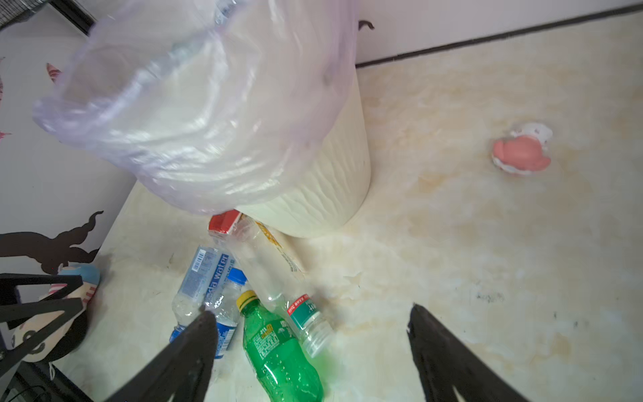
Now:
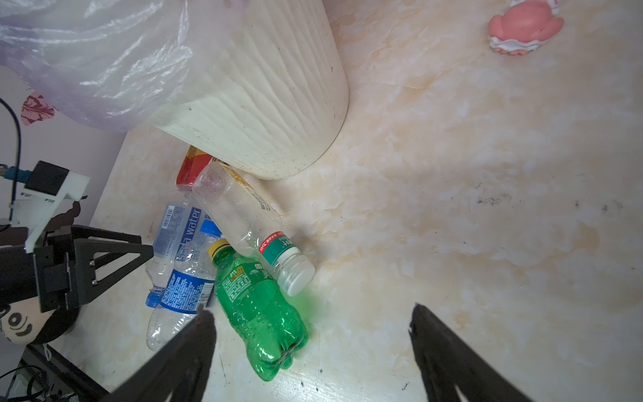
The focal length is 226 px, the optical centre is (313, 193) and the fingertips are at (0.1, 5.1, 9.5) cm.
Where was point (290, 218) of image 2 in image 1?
[311, 277]
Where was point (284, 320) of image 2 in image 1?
[301, 375]
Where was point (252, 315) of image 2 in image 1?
[279, 374]
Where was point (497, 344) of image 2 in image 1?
out of view
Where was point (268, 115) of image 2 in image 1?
[314, 205]
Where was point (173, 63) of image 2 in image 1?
[264, 187]
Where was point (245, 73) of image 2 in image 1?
[305, 182]
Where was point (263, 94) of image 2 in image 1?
[313, 192]
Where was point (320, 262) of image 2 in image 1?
[338, 325]
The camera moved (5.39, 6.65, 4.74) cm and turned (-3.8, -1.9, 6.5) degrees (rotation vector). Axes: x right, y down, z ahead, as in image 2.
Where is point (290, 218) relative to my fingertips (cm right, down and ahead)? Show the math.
Match in image 1: (311, 277)
Lens distortion: small, but non-square pixels can throw off triangulation
Depth by eye: about 31.5 cm
Right of the camera: about -3.2 cm
Down from the camera: about 3.2 cm
From the fingertips = (right, down, depth) - fingertips = (-3.2, 3.2, 31.5) - (0.1, 5.1, 9.5) = (-3.3, -1.9, 22.0) cm
Is that point where the fingertips would close? no
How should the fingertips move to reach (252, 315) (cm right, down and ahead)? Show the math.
Match in image 1: (279, 374)
Lens distortion: small
With the camera's turn undone = (279, 374) rotated by (3.8, 1.9, -6.5) degrees = (307, 352)
Parallax in x = 307 - 252 = 55 px
Pixels from centre = 307 - 313 = -6 px
Depth = (focal length * move right - pixels from centre * move ahead) / parallax = (226 * 5.39 - (-6) * 4.74) / 55 = (1218.14 - (-28.44)) / 55 = 1246.58 / 55 = 22.7 cm
Right of the camera: about -6.2 cm
Down from the camera: about 11.5 cm
From the fingertips = (right, down, depth) - fingertips = (-6.2, 11.5, 22.7) - (0.1, 5.1, 9.5) = (-6.3, 6.4, 13.2) cm
Is that point where the fingertips would close? no
